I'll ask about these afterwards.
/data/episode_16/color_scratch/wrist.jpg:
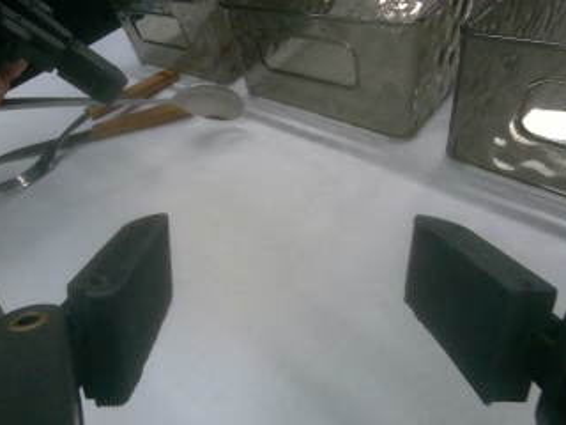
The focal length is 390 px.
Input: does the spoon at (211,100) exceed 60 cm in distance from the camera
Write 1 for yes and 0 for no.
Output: 0
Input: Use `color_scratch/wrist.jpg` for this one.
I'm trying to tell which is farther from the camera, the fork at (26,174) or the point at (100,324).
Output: The fork at (26,174).
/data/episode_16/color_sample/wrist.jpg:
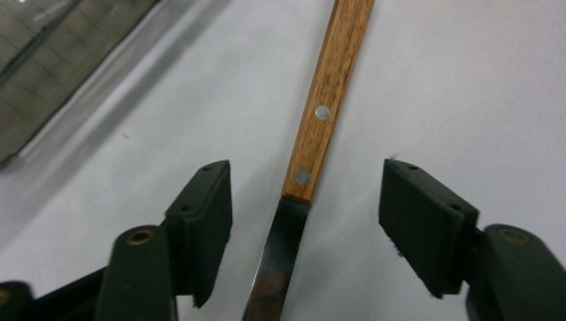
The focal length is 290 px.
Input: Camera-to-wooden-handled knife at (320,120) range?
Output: 12.0 cm.
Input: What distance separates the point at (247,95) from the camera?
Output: 13.0 cm.
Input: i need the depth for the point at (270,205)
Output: 12.5 cm.
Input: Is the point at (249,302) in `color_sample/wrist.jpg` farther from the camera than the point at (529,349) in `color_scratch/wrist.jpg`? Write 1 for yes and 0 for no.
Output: 1
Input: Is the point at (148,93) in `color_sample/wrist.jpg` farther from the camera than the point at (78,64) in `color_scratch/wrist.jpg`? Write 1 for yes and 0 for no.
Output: 0
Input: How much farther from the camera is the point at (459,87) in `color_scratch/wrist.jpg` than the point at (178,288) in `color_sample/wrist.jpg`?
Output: 13.2 cm.
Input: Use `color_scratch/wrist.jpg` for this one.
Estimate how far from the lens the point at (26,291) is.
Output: 22.8 cm.
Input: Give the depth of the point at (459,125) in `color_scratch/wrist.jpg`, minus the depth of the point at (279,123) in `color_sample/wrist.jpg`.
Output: 8.6 cm.
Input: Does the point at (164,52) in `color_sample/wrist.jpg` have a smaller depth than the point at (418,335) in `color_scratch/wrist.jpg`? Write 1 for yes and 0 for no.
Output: 1
